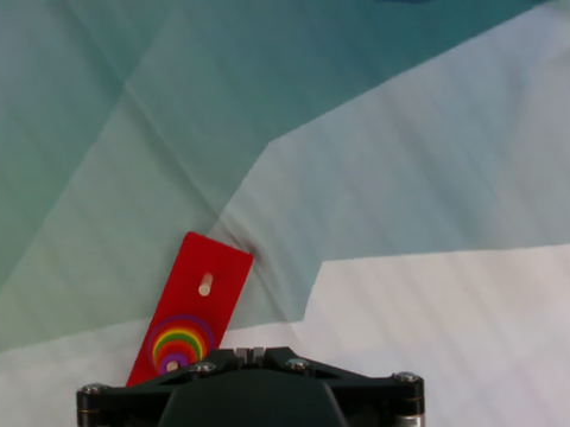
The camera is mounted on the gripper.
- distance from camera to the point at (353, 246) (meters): 0.45
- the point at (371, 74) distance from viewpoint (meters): 0.45
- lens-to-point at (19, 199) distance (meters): 0.43
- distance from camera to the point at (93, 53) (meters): 0.43
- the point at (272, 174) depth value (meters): 0.44
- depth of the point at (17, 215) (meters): 0.43
